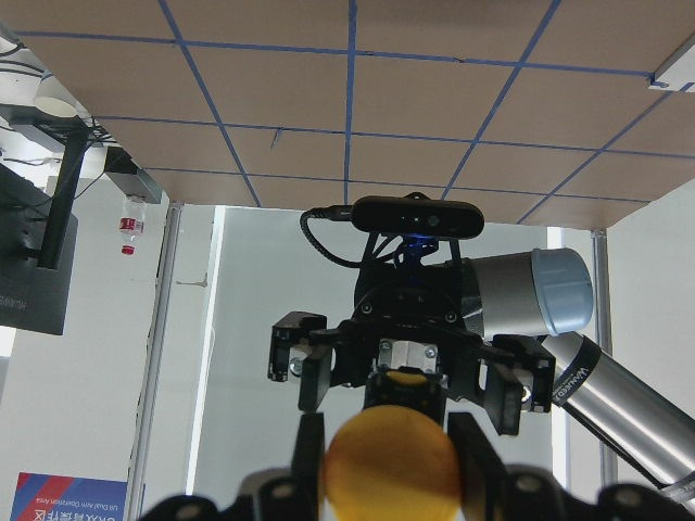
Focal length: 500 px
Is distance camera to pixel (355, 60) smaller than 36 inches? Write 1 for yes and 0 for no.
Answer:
1
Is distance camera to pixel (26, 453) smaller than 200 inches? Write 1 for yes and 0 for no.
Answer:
1
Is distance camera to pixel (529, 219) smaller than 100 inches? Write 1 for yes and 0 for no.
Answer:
1
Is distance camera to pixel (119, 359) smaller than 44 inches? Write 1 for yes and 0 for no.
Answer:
0
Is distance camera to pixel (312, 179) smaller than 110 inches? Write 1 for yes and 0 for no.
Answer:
1
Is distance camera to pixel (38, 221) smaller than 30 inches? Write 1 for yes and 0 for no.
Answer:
0
